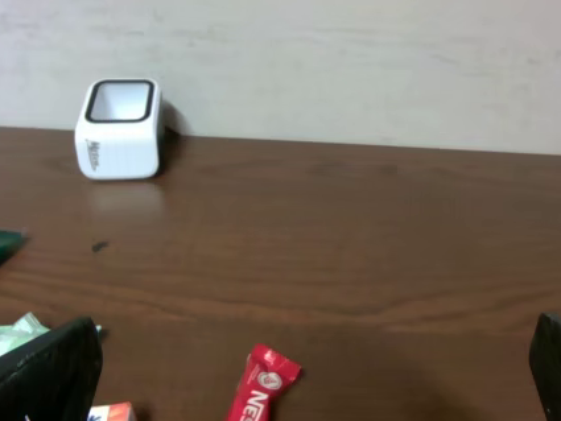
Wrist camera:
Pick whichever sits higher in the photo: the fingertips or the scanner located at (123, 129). The scanner located at (123, 129) is higher in the photo.
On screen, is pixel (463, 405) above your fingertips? No.
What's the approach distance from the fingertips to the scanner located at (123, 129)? Approx. 388 mm.
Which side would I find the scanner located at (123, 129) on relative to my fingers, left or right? Looks like left.
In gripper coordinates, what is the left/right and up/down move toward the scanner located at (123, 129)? Go 208 mm to the left and 56 mm down.
